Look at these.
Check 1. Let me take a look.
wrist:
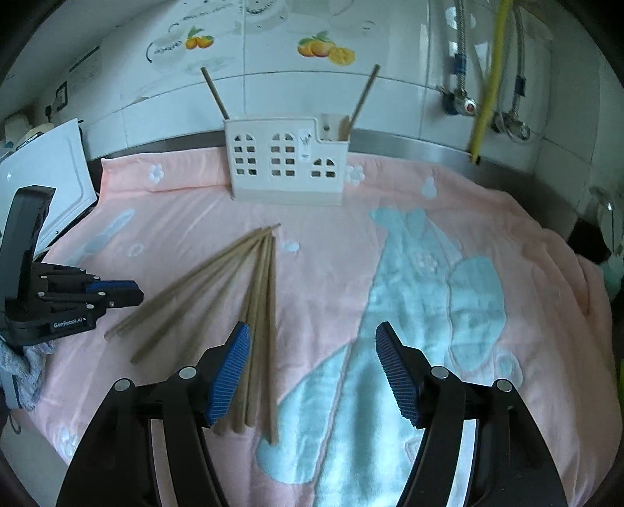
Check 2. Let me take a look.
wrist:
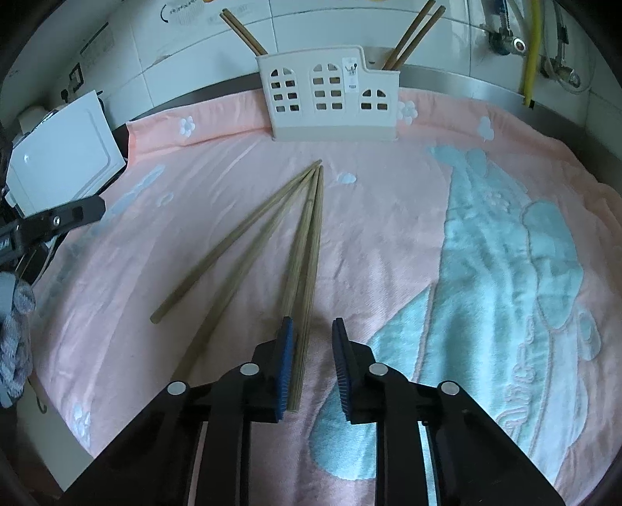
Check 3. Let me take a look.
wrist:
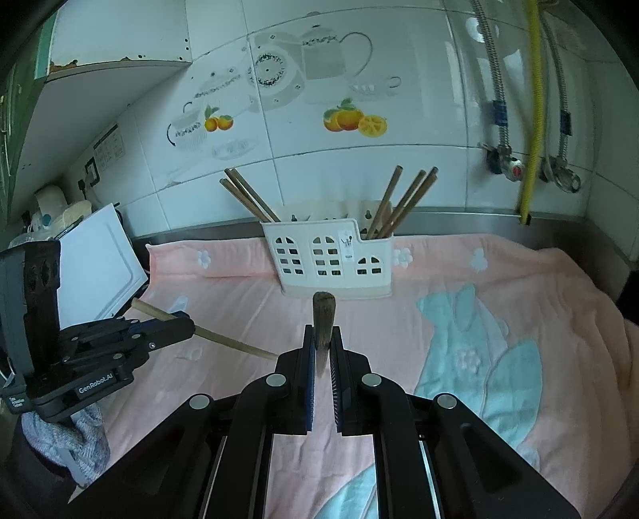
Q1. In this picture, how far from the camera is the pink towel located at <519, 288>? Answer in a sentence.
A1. That's 13 inches.

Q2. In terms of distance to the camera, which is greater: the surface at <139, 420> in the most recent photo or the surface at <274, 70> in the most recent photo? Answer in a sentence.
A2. That would be the surface at <274, 70> in the most recent photo.

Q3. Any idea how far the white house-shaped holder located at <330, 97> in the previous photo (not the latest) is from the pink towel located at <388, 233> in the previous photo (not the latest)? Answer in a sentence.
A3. They're about 9 inches apart.

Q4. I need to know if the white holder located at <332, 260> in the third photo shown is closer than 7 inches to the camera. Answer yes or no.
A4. No

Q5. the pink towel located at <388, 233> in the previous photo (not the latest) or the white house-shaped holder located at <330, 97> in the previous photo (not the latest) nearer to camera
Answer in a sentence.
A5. The pink towel is closer to the camera.

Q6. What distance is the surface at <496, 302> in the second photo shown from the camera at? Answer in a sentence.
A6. That's 5 inches.

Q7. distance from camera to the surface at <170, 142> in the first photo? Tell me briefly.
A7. About 16 inches.

